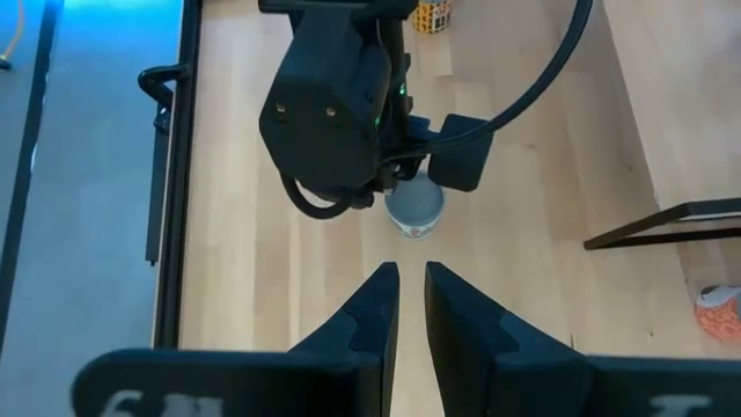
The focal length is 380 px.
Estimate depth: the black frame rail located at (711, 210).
about 27.9cm
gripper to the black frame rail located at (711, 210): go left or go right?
right
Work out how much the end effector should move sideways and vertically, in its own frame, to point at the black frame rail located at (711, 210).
right 24.3cm / down 3.8cm
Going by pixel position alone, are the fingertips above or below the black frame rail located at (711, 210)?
below
